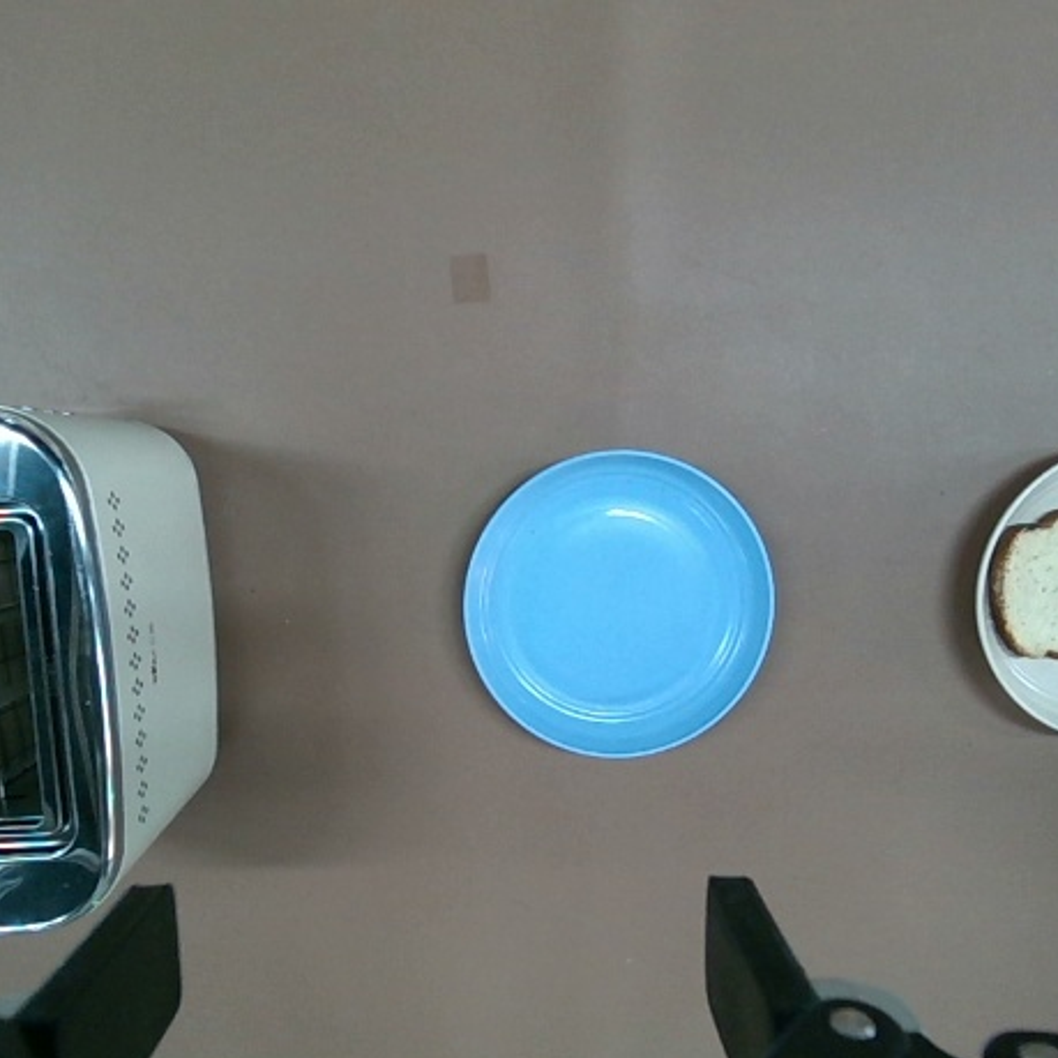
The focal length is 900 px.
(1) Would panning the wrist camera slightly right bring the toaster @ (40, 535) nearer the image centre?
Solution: No.
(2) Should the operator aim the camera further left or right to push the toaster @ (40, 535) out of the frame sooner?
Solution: Right.
